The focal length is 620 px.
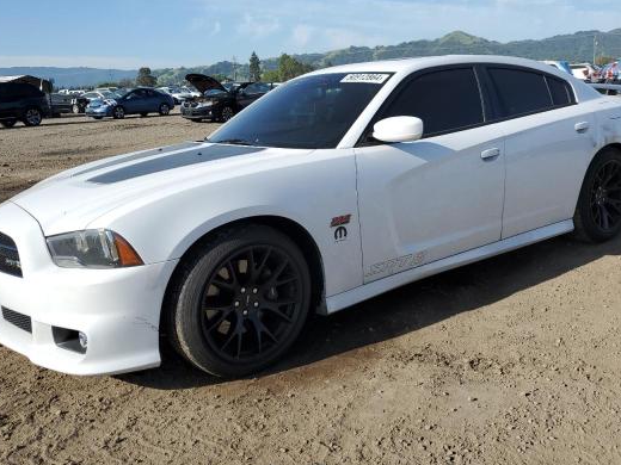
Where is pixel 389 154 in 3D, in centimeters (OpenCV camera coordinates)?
(45, -44, 349)

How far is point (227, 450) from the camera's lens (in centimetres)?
254

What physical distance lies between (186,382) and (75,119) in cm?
2796

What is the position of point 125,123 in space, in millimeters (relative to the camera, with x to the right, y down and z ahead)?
(-6841, -4058, 23204)

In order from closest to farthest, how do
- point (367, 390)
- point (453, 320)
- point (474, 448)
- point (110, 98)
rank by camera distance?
1. point (474, 448)
2. point (367, 390)
3. point (453, 320)
4. point (110, 98)

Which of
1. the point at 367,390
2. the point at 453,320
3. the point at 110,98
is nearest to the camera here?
the point at 367,390

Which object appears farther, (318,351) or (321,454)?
(318,351)

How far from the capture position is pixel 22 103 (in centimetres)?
2266

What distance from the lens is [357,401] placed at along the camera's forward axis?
112 inches

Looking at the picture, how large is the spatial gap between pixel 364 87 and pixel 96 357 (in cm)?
219

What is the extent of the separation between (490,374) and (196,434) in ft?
4.67

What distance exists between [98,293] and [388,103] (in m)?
1.97

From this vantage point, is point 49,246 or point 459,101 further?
point 459,101

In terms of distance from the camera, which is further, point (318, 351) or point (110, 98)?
point (110, 98)

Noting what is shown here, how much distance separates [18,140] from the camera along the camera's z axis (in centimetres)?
1728

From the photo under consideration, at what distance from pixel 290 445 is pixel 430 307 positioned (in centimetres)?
163

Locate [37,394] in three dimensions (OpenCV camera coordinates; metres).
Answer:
(-1.33, 0.79, 3.08)

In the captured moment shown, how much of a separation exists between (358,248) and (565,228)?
2033mm

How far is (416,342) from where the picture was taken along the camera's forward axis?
3.42m

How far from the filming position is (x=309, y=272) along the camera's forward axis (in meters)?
3.34

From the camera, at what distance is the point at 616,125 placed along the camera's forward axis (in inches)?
190

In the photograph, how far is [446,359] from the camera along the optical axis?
3.21 m

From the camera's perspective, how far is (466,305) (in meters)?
3.88
